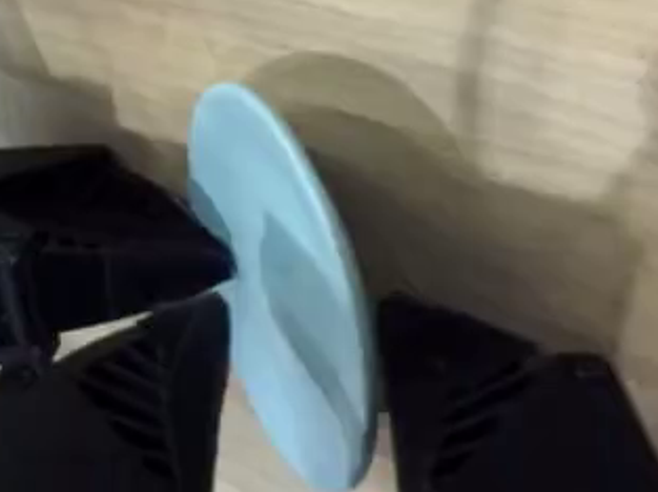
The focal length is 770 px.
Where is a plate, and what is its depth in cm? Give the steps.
Pixel: (291, 301)
Endpoints: (234, 84), (343, 490)
Span in pixels = sqrt((343 - 234)**2 + (490 - 84)**2) = 420 px
Actual span ~ 10.6 cm
Depth = focal length * actual span / span in pixels = 770 * 10.6 / 420 = 19.4 cm
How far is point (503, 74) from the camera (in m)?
0.179
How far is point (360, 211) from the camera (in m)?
0.219
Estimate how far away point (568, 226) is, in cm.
18.4
